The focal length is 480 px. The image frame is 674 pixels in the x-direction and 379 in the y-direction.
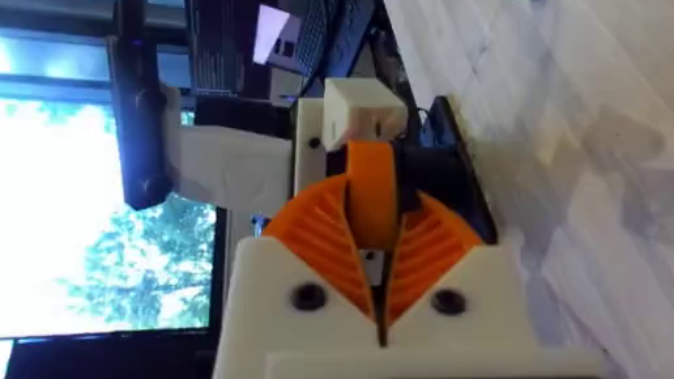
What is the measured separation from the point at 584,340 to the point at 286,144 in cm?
24.5

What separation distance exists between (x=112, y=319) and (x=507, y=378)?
3.358 m

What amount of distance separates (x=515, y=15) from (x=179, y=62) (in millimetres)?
3051

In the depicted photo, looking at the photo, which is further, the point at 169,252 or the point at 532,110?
the point at 169,252

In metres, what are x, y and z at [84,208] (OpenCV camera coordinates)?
(-1.620, 0.118, 3.207)

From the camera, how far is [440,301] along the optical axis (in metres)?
0.136

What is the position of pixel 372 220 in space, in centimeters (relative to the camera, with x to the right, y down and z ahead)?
(1.3, 1.1, 17.6)

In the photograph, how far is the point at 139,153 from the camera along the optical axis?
0.340 metres

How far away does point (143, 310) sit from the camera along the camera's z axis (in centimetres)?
311.2

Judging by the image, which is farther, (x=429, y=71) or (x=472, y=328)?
(x=429, y=71)

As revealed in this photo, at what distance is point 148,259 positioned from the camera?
3.201 metres

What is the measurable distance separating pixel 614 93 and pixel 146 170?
32.2 cm

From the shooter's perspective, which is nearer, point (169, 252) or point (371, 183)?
point (371, 183)

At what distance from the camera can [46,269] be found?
9.969 ft

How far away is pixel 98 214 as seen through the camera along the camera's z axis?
3215 millimetres

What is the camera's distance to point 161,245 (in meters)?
3.242

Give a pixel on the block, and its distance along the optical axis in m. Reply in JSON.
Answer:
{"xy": [369, 195], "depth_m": 0.178}

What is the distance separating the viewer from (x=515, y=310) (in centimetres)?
13.3
